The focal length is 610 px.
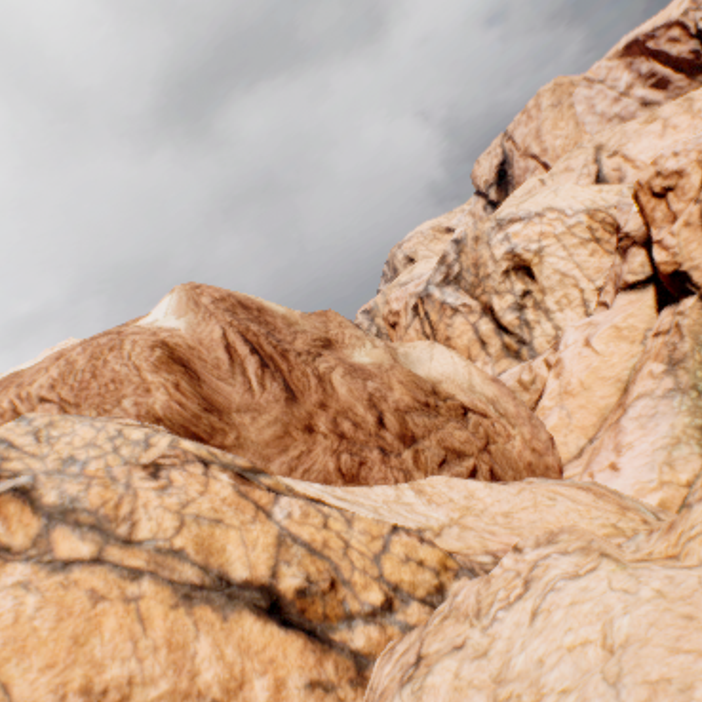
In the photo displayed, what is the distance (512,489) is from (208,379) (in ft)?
26.2

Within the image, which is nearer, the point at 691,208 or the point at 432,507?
the point at 432,507

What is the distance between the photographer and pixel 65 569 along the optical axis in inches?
292

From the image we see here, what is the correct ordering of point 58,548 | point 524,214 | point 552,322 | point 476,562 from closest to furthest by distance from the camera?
point 58,548 → point 476,562 → point 552,322 → point 524,214

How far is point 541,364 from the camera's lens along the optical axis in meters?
27.9

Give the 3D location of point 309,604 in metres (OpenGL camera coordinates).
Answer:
(-0.52, -3.30, -8.35)

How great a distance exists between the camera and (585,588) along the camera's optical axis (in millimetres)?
5717

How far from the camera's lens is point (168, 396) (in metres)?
13.4

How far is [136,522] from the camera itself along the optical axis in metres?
8.25

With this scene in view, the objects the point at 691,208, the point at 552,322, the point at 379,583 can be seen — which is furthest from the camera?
the point at 552,322

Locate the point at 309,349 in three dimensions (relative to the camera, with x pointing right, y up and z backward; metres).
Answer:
(-1.20, 0.12, -18.21)

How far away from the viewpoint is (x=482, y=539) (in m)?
13.0

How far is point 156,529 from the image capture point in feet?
27.2

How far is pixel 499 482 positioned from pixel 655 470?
219 inches

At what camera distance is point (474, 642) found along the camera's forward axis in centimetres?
647

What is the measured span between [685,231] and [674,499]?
10.1 meters

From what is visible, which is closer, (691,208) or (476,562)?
(476,562)

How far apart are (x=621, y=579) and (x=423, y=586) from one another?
14.1ft

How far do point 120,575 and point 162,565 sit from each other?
49cm

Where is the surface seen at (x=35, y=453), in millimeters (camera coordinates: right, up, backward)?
(-4927, -1567, -9981)

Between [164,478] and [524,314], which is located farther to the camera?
[524,314]

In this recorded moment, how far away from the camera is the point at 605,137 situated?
5450 cm

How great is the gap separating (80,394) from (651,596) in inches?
461
